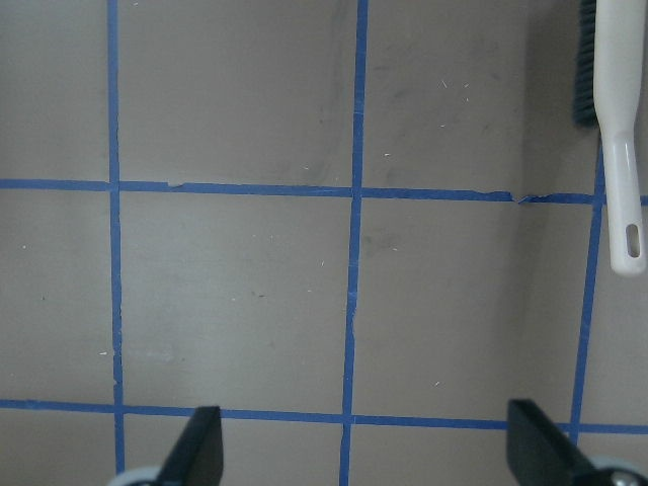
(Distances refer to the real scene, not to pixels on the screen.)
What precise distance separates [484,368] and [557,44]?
0.325 metres

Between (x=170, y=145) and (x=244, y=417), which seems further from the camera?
(x=244, y=417)

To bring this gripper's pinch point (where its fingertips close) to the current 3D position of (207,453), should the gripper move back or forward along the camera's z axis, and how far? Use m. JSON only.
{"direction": "back", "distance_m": 0.032}

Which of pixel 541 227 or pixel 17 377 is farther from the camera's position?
pixel 17 377

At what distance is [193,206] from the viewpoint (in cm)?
47.3

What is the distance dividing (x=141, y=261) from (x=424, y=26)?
36.3 cm

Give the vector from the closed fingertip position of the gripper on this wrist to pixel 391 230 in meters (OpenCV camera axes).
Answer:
(0.054, -0.072, 0.310)

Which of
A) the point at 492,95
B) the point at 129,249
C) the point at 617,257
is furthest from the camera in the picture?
the point at 129,249

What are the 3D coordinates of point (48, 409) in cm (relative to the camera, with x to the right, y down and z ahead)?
(-30.0, 17.9, 50.7)

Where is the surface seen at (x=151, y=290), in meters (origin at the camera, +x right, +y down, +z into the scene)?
(-0.180, 0.047, 0.486)

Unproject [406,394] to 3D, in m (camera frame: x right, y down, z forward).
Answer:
(0.085, 0.157, 0.491)

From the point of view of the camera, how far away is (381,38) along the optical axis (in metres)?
0.447

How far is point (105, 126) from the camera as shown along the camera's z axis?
0.466 metres

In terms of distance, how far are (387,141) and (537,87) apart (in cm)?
15.0

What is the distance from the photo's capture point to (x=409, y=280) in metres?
0.476

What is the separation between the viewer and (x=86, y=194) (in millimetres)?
476

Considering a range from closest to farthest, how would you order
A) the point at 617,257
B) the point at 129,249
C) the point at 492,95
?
the point at 617,257 → the point at 492,95 → the point at 129,249

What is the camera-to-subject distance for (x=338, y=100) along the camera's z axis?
0.456 metres

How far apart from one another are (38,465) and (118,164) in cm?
34.5

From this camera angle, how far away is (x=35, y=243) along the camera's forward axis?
484 millimetres

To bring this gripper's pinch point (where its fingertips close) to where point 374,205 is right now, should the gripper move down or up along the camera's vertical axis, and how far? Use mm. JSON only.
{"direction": "up", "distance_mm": 97}

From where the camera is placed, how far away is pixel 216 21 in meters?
0.450

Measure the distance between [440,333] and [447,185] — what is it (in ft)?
0.493

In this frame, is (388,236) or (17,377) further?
(17,377)

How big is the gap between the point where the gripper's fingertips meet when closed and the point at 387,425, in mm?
365

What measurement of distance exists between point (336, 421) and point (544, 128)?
363 millimetres

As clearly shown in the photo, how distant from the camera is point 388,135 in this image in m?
0.458
